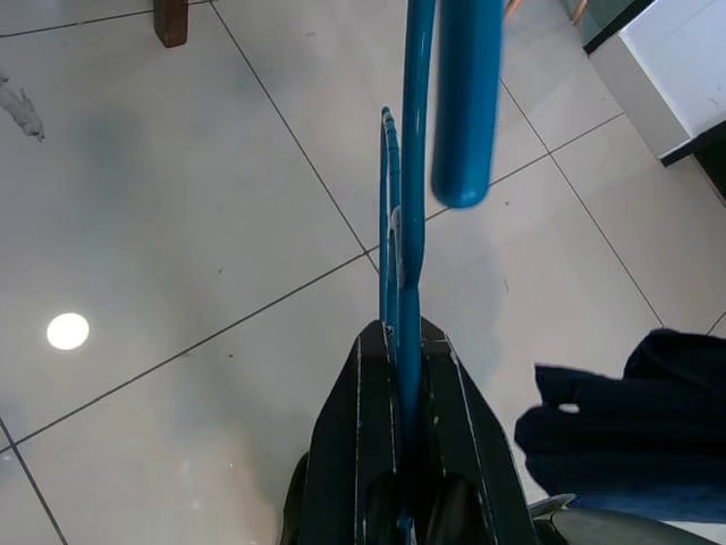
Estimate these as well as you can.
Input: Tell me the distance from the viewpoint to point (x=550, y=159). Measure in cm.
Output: about 112.9 cm
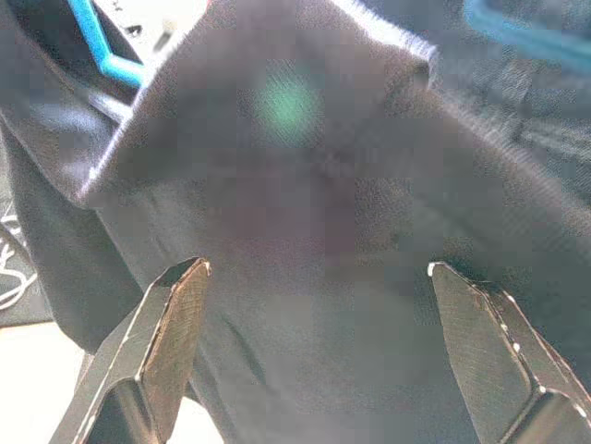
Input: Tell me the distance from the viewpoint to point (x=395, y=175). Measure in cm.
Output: about 9.4 cm
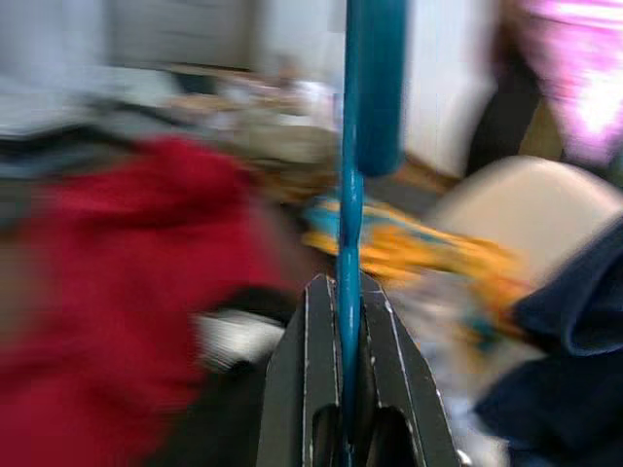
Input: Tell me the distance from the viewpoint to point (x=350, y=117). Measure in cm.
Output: about 8.3 cm
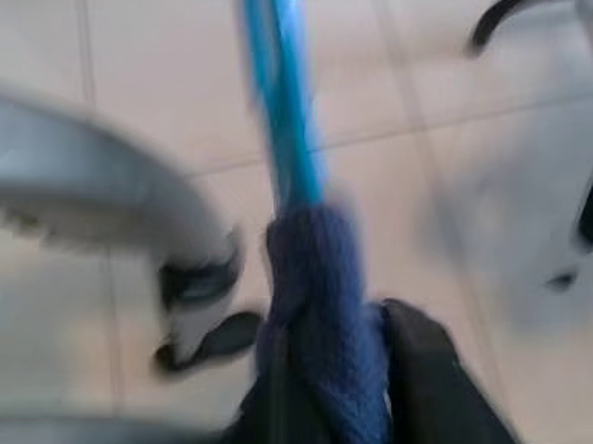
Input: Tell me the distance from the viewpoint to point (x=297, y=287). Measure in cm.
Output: about 8.5 cm
